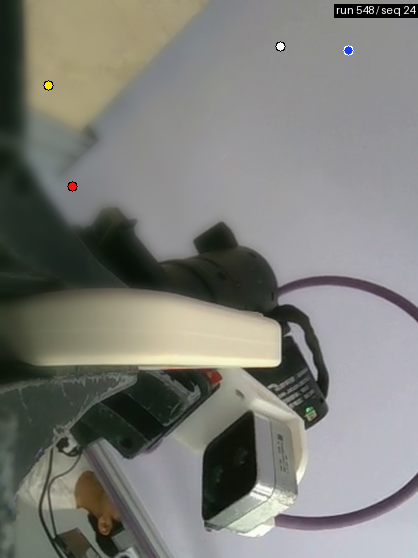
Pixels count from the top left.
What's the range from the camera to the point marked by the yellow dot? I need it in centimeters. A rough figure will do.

Roughly 79 centimetres from the viewpoint.

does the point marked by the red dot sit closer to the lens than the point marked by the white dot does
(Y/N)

N.

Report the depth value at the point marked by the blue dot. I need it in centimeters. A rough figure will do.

Roughly 79 centimetres.

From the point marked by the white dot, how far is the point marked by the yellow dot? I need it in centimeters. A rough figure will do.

The distance is about 33 centimetres.

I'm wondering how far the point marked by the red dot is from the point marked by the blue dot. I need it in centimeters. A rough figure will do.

My estimate is 48 centimetres.

